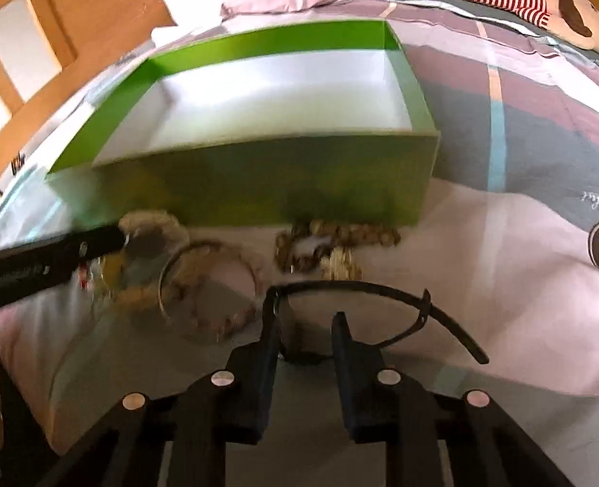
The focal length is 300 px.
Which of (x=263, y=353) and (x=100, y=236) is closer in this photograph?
(x=263, y=353)

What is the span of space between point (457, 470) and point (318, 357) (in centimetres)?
10.0

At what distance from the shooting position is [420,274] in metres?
0.16

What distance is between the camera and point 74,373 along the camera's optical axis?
0.497 ft

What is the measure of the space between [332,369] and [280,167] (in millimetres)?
106

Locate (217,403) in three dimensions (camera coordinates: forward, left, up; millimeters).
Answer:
(66, 21, -41)

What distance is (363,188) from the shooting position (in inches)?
6.03

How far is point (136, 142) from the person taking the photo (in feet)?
0.91

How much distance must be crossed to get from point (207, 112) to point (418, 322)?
0.29 meters

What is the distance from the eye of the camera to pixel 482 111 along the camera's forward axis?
0.23 metres

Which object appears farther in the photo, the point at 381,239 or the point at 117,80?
the point at 117,80

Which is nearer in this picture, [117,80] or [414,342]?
[414,342]

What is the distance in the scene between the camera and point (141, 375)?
14.9cm

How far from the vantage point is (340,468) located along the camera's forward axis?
11.0 cm

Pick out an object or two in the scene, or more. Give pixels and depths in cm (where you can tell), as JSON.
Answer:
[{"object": "bangle", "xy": [210, 290]}, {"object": "box wall", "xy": [262, 179], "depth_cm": 15.5}, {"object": "black watch", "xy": [358, 287], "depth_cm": 15.5}]

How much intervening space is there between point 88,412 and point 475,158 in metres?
0.34

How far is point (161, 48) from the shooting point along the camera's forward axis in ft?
1.37

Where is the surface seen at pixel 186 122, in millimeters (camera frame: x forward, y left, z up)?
(287, 123, 131)
